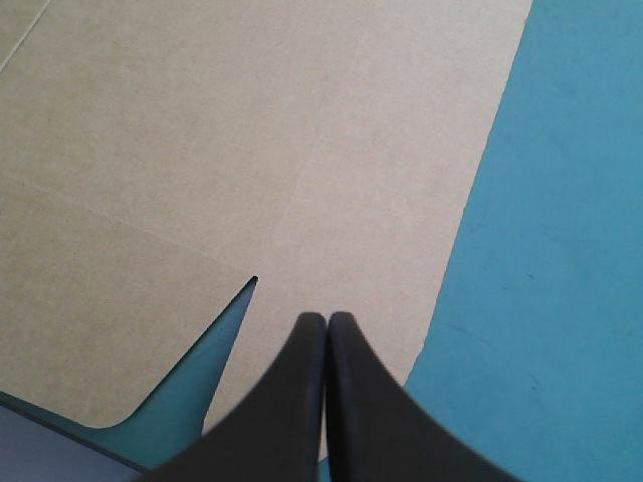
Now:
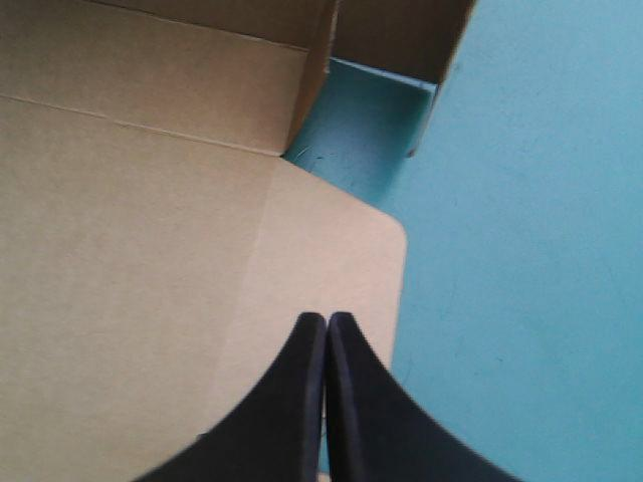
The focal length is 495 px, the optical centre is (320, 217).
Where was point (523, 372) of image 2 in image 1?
[554, 289]
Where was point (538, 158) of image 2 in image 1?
[590, 66]
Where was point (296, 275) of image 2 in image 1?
[324, 180]
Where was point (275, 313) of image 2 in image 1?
[301, 218]
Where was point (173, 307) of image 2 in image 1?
[195, 206]
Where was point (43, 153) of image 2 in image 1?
[57, 36]
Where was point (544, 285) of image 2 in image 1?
[583, 203]
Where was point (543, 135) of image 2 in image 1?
[598, 41]
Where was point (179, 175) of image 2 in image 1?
[201, 67]
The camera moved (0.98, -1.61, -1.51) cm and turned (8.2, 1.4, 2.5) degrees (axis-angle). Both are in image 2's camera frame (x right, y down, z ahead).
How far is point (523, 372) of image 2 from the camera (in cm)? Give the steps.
Same point in image 1: (554, 289)
Lens distortion: small
Corrected for the turn = (554, 289) rotated by (-8.2, -1.4, -2.5) degrees = (551, 352)
Shift in x = 551 - 523 = 28 px
Pixels from centre = 551 - 320 = 231 px
Depth = (focal length * move right - pixels from centre * move ahead) / shift = (495 * 0.98 - 231 * (-1.51)) / 28 = (485.1 - (-348.81)) / 28 = 833.91 / 28 = 29.8 cm
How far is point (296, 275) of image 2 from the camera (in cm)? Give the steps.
Same point in image 1: (324, 180)
Lens distortion: small
Corrected for the turn = (324, 180) rotated by (-8.2, -1.4, -2.5) degrees = (312, 251)
Shift in y = 251 - 275 = -24 px
Pixels from centre = 251 - 217 = 34 px
Depth = (focal length * move down - pixels from centre * move ahead) / shift = (495 * (-1.61) - 34 * (-1.51)) / (-24) = (-796.95 - (-51.34)) / (-24) = -745.61 / (-24) = 31.1 cm
